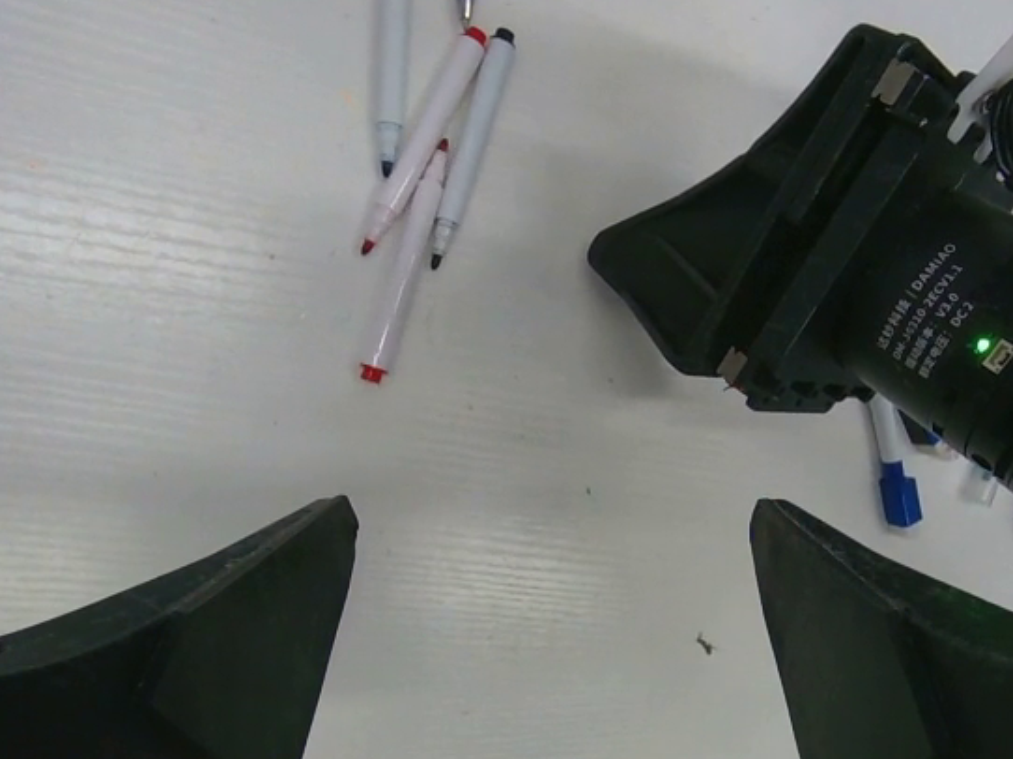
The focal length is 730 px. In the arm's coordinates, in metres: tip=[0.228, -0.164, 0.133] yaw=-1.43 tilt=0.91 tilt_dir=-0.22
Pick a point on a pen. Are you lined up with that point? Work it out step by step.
Pen: at (498, 58)
Spot straight below the gripper: (422, 461)
Offset right in the image ≈ 0.027 m
Offset up in the image ≈ 0.143 m
Image right, in the arm's axes = (cos(yaw), sin(yaw)) = (cos(-1.43), sin(-1.43)) = (0.140, -0.990)
Image up, in the arm's axes = (-sin(yaw), cos(yaw)) = (0.990, 0.140)
Move = offset right * image right + offset up * image up = 0.027 * (0.140, -0.990) + 0.143 * (0.990, 0.140) = (0.145, -0.007) m
Target = tip + move = (0.228, -0.164) + (0.145, -0.007) = (0.373, -0.171) m
Distance to move = sqrt(0.145^2 + (-0.007)^2) = 0.145 m
Lined up (within 0.02 m)? 0.145 >= 0.02, so no
